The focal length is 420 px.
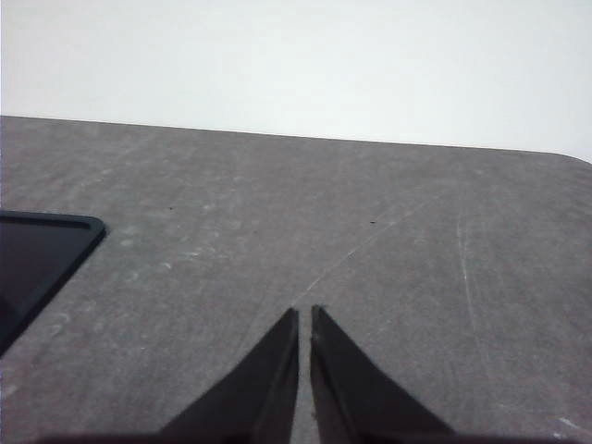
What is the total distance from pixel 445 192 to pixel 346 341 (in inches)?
19.14

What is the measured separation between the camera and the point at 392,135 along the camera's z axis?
2.345ft

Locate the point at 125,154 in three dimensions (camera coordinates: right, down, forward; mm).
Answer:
(-254, -94, 597)

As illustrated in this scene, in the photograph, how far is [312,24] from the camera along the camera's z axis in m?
0.638

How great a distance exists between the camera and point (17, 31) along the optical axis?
2.168ft

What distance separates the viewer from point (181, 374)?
27.3cm

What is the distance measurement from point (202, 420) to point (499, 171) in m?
0.652

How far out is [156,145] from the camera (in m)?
0.640

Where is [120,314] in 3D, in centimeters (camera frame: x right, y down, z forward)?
(-13.9, 7.1, 31.8)

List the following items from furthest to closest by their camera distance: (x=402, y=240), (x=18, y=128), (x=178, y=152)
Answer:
(x=18, y=128), (x=178, y=152), (x=402, y=240)

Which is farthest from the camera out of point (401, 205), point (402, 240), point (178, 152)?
point (178, 152)

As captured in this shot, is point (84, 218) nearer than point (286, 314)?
No

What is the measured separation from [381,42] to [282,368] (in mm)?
647

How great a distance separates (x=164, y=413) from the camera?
24.8 centimetres

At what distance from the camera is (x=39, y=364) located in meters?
0.273

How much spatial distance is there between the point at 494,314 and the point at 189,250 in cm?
27.4

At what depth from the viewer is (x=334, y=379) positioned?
3.28 inches

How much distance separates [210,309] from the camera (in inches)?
12.93

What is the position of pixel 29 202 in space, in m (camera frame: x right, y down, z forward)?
(-0.301, -0.021, 0.461)

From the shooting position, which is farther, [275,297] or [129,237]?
[129,237]

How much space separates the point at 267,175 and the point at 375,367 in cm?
49.2

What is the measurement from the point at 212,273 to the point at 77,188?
9.56 inches

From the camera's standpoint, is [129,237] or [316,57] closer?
[129,237]
